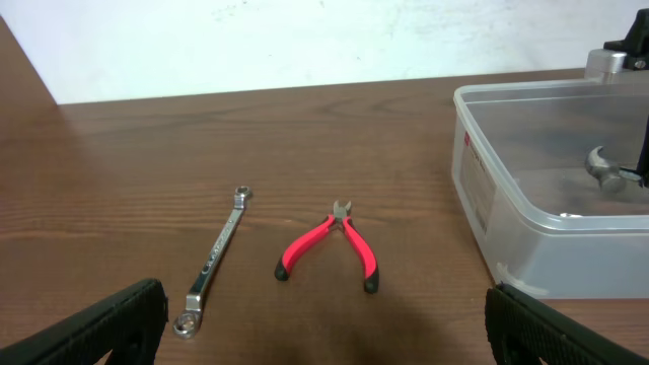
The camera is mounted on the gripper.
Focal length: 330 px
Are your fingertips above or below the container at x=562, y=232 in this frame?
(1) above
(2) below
2
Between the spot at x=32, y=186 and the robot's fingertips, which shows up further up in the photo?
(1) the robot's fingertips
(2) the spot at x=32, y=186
2
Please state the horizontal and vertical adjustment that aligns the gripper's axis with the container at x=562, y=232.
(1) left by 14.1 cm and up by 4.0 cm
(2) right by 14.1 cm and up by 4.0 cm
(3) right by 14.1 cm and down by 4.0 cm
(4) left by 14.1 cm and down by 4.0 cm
3
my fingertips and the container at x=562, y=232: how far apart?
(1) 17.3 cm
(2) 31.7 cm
1
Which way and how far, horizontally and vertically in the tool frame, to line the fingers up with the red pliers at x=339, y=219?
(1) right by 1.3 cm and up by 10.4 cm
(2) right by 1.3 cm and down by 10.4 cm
2
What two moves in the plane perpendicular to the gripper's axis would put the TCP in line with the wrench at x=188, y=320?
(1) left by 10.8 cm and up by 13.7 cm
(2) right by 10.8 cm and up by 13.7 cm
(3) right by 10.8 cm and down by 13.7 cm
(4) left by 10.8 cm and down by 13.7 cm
4
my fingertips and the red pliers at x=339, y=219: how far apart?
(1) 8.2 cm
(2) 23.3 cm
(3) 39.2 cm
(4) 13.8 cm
2
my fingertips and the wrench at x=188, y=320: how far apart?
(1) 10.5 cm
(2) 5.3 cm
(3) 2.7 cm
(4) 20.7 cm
4
